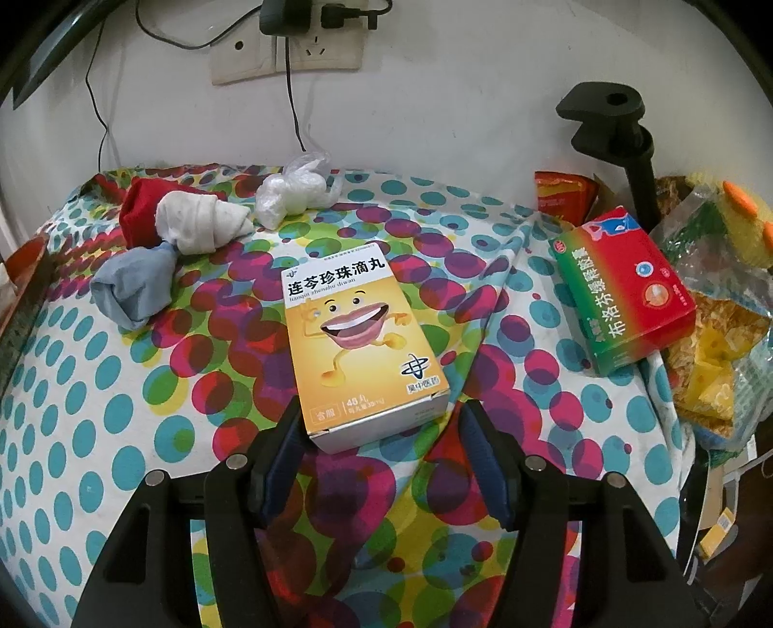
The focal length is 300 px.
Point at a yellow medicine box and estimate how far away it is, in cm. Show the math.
Pixel: (357, 338)
Opposite edges: (293, 366), (418, 324)
Size in the image = sqrt((418 - 293)**2 + (366 - 324)**2) = 132 px
Physical size ~ 4.9 cm
Distance from the camera = focal length * physical size / size in the image = 300 * 4.9 / 132 = 11.1 cm
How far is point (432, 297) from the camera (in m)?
0.172
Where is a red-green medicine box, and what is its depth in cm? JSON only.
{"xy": [623, 290], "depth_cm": 13.4}
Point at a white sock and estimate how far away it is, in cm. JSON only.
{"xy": [198, 227], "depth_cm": 16.4}
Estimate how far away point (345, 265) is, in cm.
13.7
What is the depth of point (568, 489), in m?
0.059
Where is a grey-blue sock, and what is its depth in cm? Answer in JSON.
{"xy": [133, 285], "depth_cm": 12.6}
